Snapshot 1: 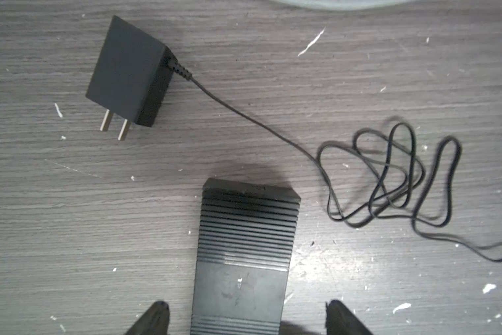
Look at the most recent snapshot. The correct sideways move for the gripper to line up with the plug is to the left.
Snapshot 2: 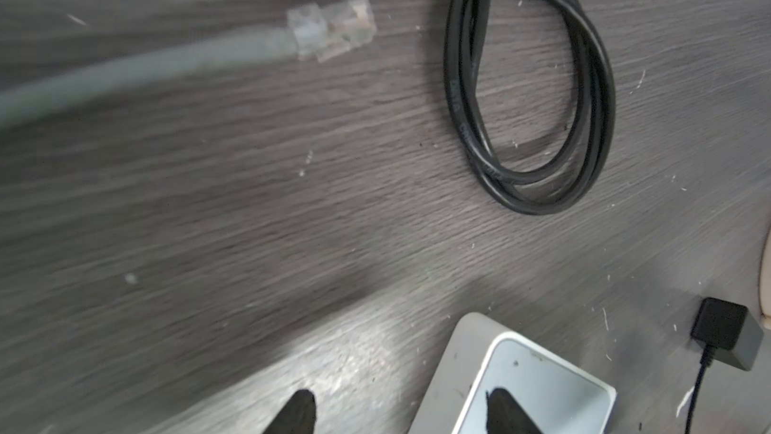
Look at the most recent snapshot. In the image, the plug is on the right.
